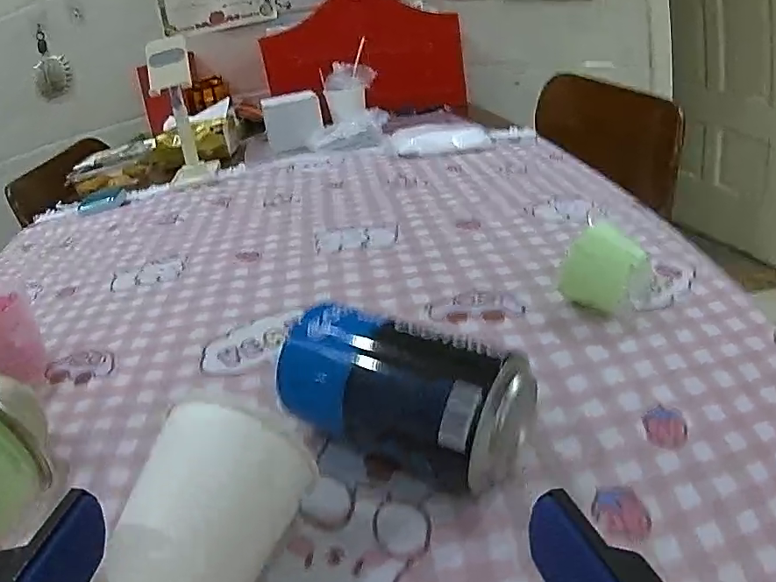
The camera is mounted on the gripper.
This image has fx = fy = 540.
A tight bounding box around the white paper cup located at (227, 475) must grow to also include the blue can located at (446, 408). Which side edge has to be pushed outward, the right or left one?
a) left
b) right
b) right
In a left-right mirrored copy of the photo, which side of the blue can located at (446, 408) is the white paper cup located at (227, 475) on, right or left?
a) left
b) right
b) right
